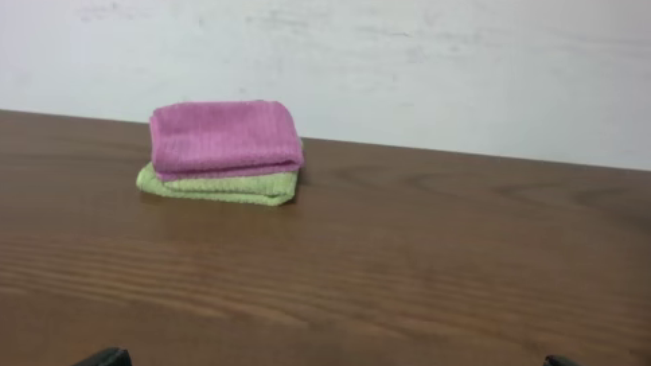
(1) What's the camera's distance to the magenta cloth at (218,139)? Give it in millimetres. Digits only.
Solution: 467
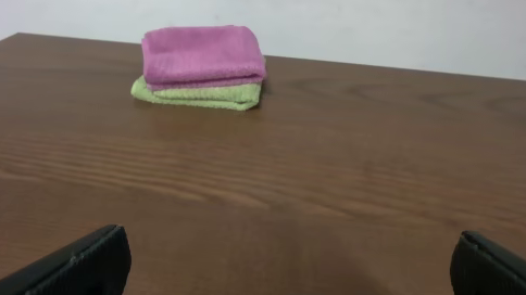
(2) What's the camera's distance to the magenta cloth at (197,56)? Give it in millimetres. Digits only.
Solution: 467
